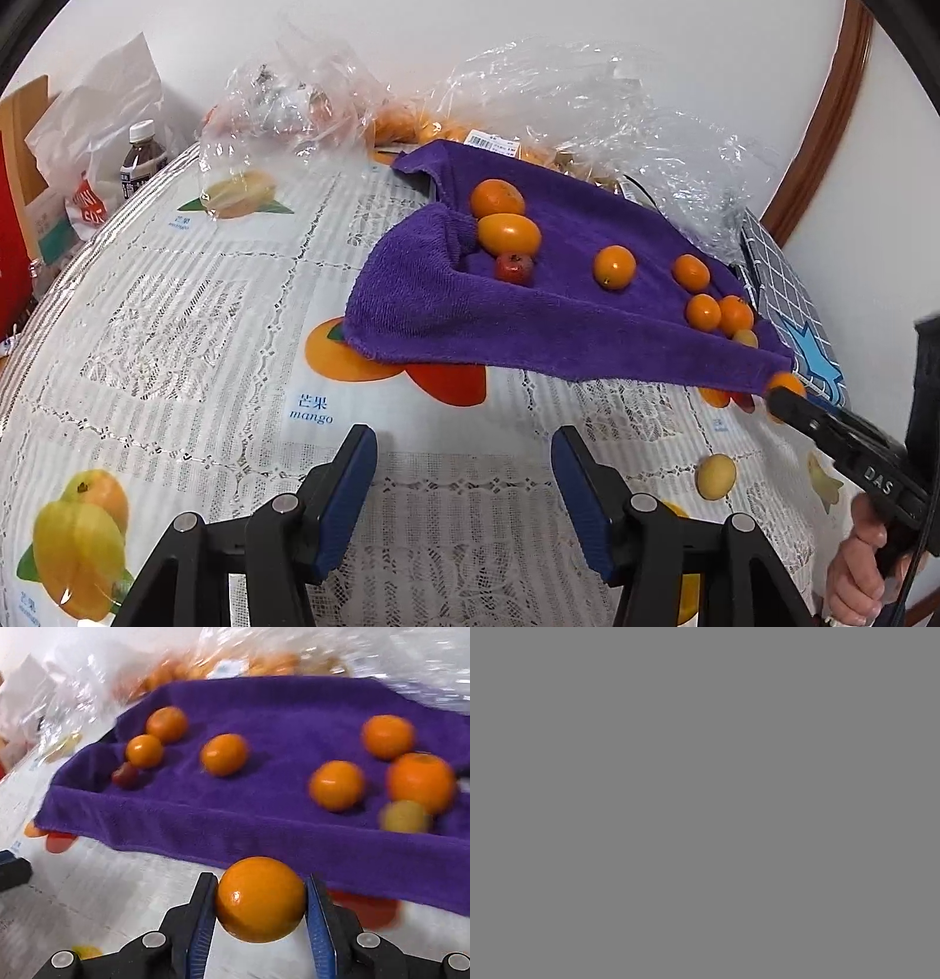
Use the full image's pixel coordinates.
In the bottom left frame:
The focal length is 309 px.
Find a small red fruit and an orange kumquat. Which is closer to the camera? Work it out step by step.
Small red fruit: at (126, 776), depth ≈ 24.5 cm
Orange kumquat: at (261, 899), depth ≈ 10.3 cm
Depths: 10.3 < 24.5
Answer: orange kumquat
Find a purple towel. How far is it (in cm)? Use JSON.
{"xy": [280, 784], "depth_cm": 22.8}
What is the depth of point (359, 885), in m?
0.154
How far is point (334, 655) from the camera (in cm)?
32.4
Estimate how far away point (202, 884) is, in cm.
10.8
